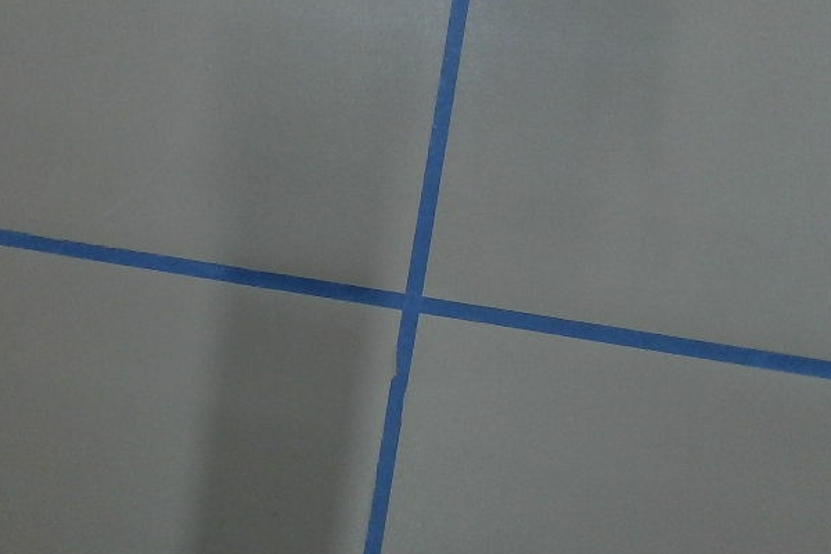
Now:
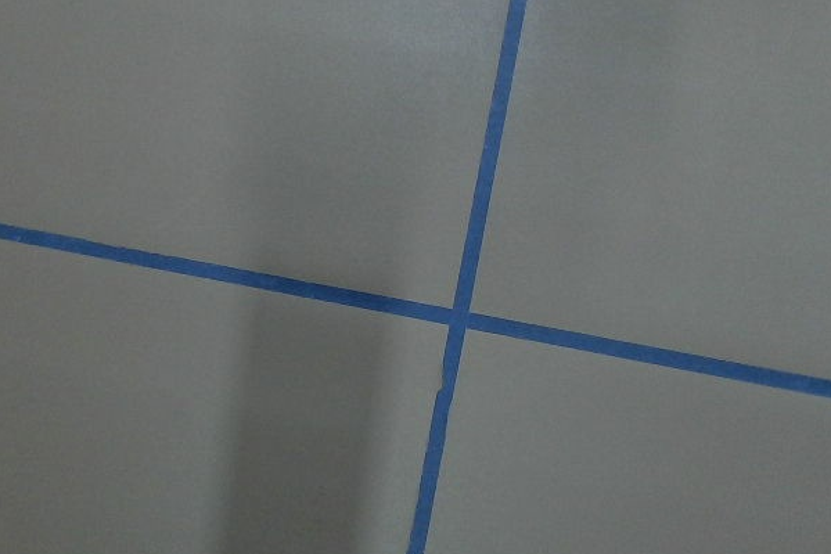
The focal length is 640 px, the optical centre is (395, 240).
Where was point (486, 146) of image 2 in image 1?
[436, 125]
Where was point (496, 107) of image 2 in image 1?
[444, 85]
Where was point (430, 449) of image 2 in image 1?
[385, 437]
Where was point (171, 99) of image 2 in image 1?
[110, 85]
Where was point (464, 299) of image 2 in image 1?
[417, 283]
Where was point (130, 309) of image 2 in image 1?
[76, 303]
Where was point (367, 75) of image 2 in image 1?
[312, 55]
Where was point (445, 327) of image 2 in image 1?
[398, 313]
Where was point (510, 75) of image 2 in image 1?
[458, 51]
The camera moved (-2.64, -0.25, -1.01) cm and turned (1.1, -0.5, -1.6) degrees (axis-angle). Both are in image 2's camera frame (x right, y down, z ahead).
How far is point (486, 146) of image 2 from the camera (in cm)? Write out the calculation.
Same point in image 1: (436, 125)
Lens distortion: small
With the camera's turn undone = (436, 125) rotated by (-1.1, 0.5, 1.6) degrees = (444, 139)
Shift in x = 444 - 486 = -42 px
Pixels from centre = 444 - 395 = 49 px
Depth = (focal length * move right - pixels from centre * move ahead) / shift = (640 * (-2.64) - 49 * (-1.01)) / (-42) = (-1689.6 - (-49.49)) / (-42) = -1640.11 / (-42) = 39.1 cm
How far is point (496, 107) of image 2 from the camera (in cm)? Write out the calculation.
Same point in image 1: (444, 85)
Lens distortion: small
With the camera's turn undone = (444, 85) rotated by (-1.1, 0.5, 1.6) degrees = (454, 99)
Shift in x = 454 - 496 = -42 px
Pixels from centre = 454 - 395 = 59 px
Depth = (focal length * move right - pixels from centre * move ahead) / shift = (640 * (-2.64) - 59 * (-1.01)) / (-42) = (-1689.6 - (-59.59)) / (-42) = -1630.01 / (-42) = 38.8 cm
